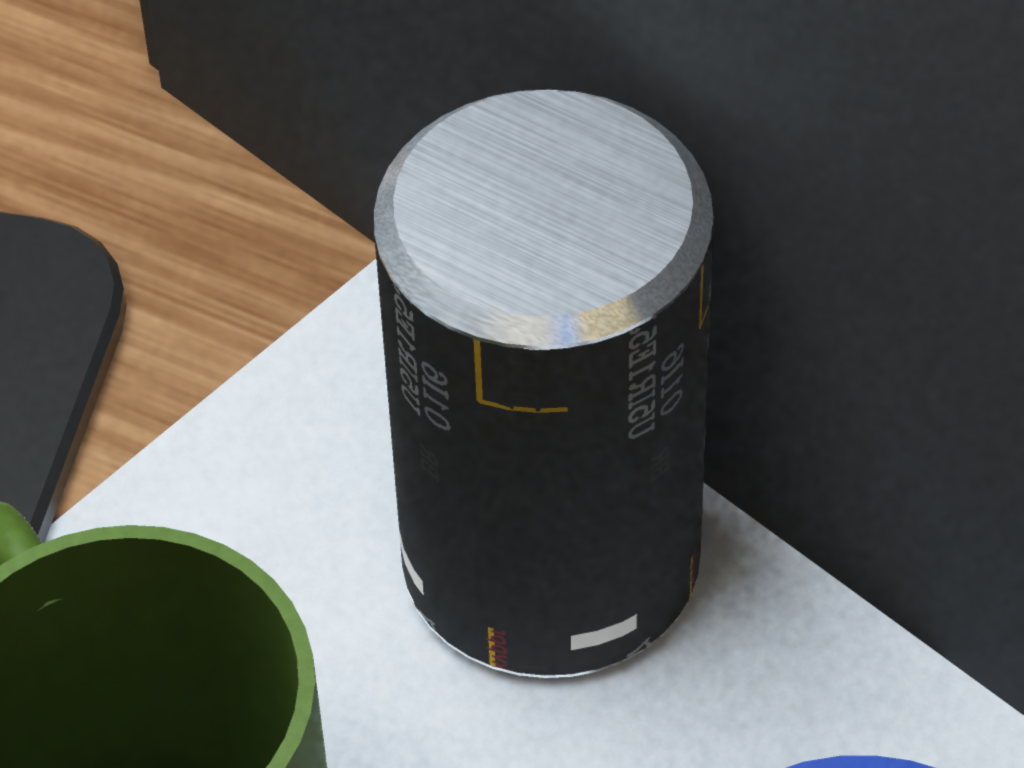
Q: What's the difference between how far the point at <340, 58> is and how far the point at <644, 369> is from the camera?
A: 4.5 inches
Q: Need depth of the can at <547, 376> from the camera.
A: 24.8 inches
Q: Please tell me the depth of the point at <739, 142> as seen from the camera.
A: 25.7 inches
